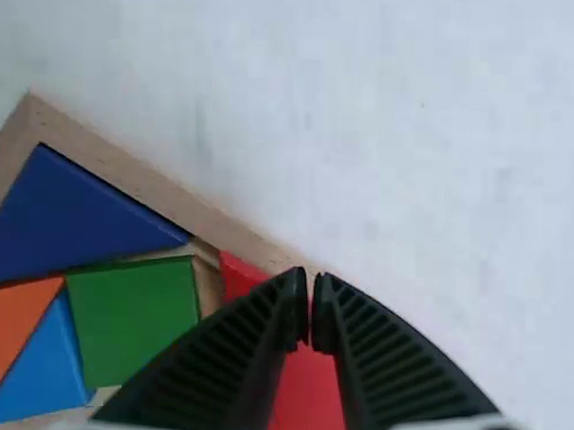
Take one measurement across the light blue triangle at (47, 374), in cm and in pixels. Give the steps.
Actual size ≈ 2.5 cm
Edges: (18, 356), (88, 400)
Size in pixels = √((88 − 18)² + (400 − 356)²) = 83 px
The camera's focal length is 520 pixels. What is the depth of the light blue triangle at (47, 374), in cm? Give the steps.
Depth = focal length × actual size / size in pixels = 520 × 2.5 / 83 = 15.7 cm
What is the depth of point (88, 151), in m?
0.15
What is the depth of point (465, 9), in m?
0.15
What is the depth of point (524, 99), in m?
0.15
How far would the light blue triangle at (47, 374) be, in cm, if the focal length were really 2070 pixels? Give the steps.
Depth = focal length × actual size / size in pixels = 2070 × 2.5 / 83 = 62.3 cm
